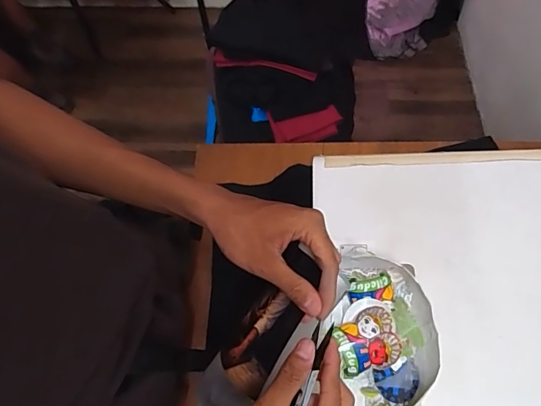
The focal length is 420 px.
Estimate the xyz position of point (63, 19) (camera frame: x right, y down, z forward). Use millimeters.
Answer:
(-944, -865, 2100)

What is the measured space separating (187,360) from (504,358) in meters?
0.37

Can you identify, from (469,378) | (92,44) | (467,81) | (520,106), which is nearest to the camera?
(469,378)

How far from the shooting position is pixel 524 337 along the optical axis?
49.2cm

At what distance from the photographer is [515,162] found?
1.899ft

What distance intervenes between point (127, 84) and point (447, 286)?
187.8 cm

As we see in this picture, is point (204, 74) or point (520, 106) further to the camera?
point (204, 74)

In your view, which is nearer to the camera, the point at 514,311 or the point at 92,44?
the point at 514,311

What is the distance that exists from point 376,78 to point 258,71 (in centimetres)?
102.5

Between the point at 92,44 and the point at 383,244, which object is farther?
the point at 92,44

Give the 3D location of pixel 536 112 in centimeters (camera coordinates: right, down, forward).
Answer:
(110.1, -37.4, 159.3)

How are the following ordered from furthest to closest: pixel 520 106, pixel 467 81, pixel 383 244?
1. pixel 467 81
2. pixel 520 106
3. pixel 383 244

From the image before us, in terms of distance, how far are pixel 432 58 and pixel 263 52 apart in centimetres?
135.6

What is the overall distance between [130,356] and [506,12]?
6.430 feet

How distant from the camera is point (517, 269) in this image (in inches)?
20.73

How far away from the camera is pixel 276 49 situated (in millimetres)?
963

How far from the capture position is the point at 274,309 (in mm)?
392

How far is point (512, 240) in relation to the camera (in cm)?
54.3

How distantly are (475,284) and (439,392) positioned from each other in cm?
14.2

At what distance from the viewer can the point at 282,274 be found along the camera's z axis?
36.6cm

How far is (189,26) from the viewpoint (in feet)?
6.74

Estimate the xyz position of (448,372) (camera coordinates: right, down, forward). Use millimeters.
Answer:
(214, 201, 489)

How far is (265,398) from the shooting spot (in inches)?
12.79
